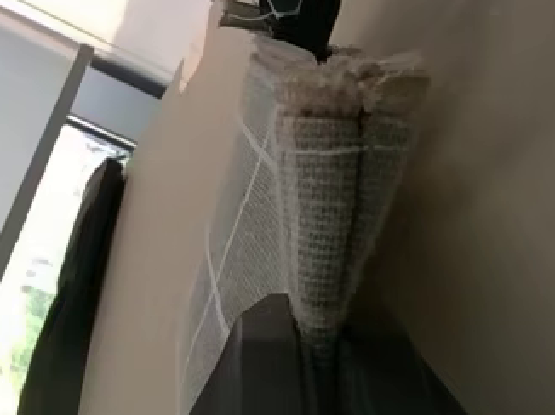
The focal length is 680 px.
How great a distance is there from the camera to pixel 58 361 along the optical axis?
21.28 inches

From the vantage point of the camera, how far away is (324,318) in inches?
3.02

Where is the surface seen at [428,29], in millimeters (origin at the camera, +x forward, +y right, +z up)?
(202, 44, 52)

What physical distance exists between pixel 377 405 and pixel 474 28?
0.452ft

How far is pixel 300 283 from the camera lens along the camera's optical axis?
0.077 meters

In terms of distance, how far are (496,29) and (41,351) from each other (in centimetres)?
48.0

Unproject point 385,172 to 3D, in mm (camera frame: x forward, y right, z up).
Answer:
(73, 12, 4)

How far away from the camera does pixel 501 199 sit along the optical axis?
0.472 ft

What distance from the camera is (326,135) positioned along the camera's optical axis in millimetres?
72

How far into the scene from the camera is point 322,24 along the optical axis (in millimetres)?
183

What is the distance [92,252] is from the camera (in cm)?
64.6

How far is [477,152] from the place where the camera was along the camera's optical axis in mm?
159

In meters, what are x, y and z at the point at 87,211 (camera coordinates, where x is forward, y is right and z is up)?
(0.689, -0.196, -0.005)

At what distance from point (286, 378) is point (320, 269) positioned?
0.52 inches

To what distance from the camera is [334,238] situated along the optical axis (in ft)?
0.243
